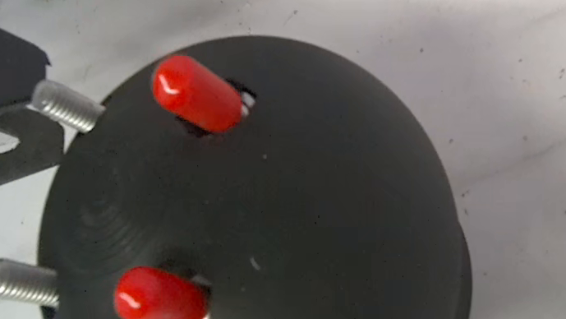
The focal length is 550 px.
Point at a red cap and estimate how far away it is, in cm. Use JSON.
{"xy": [190, 93], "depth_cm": 11.1}
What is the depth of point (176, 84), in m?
0.109
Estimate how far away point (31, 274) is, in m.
0.124
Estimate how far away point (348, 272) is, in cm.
11.9
